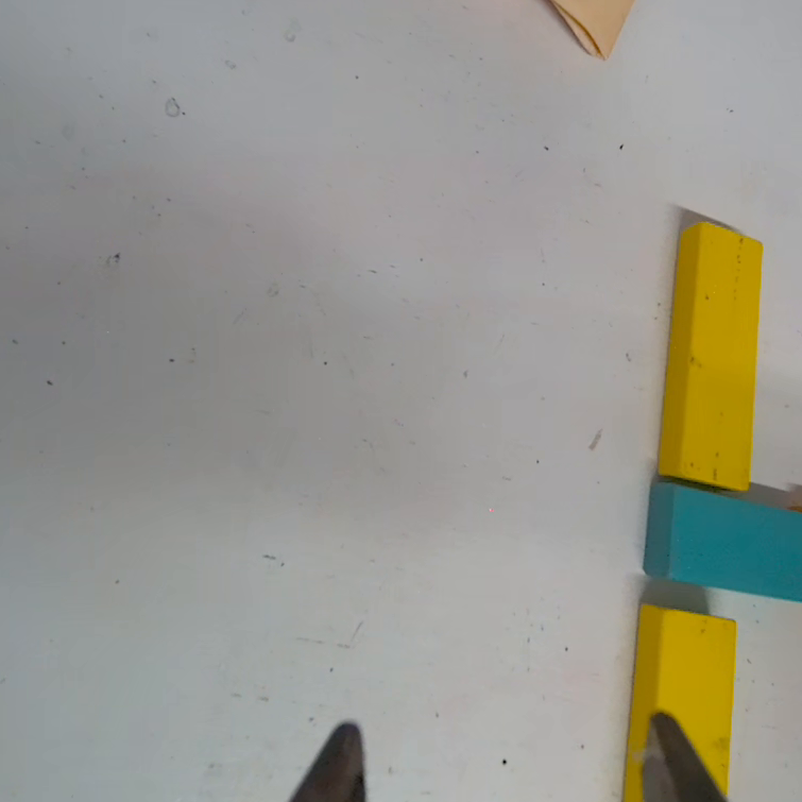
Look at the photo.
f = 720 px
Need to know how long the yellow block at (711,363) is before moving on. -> 90 millimeters.
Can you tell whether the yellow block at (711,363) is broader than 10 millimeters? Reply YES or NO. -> YES.
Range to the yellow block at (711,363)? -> 257 millimeters.
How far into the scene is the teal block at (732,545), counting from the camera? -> 244 millimeters.
